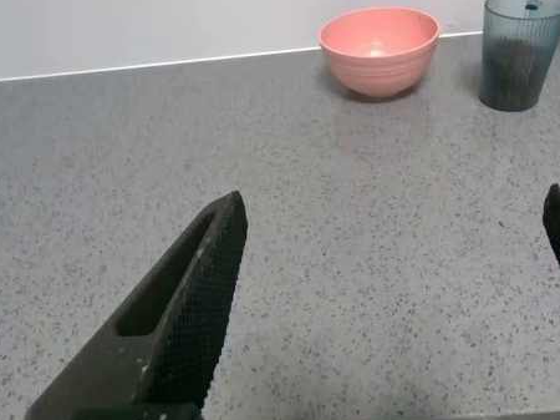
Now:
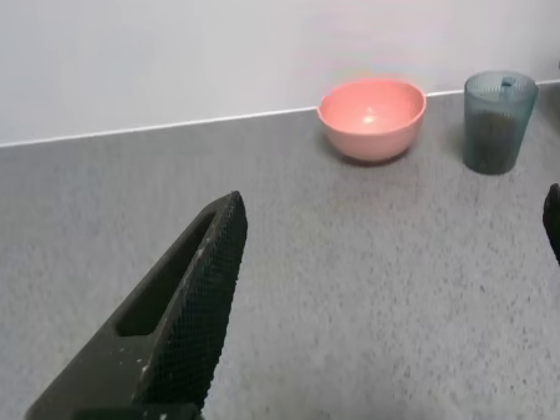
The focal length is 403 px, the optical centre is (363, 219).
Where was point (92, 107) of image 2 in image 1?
[77, 40]
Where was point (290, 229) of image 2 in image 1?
[284, 162]
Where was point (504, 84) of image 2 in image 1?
[529, 6]
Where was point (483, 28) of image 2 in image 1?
out of view
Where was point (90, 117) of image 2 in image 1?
[74, 52]
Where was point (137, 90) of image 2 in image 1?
[125, 21]
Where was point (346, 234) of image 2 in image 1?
[346, 168]
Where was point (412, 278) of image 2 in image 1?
[419, 212]
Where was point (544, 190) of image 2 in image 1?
out of view
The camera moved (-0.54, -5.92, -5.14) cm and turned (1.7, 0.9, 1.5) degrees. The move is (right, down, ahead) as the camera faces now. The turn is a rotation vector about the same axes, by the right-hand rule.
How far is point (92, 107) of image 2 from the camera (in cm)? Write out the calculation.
In image 1: (77, 40)
Lens distortion: small
Without the rotation = (77, 40) rotated by (-1.7, -0.9, -1.5) degrees = (67, 60)
Disparity in y = 60 − 107 = -47 px
Pixels from centre = 60 − 219 = -159 px
Depth = (focal length × move down − pixels from centre × move ahead) ÷ disparity = (403 × (-5.92) − (-159) × (-5.14)) ÷ (-47) = (-2385.76 − 817.26) ÷ (-47) = -3203.02 ÷ (-47) = 68.1 cm
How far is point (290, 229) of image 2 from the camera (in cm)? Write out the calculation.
In image 1: (284, 162)
Lens distortion: small
Without the rotation = (284, 162) rotated by (-1.7, -0.9, -1.5) degrees = (276, 176)
Disparity in y = 176 − 229 = -53 px
Pixels from centre = 176 − 219 = -43 px
Depth = (focal length × move down − pixels from centre × move ahead) ÷ disparity = (403 × (-5.92) − (-43) × (-5.14)) ÷ (-53) = (-2385.76 − 221.02) ÷ (-53) = -2606.78 ÷ (-53) = 49.2 cm
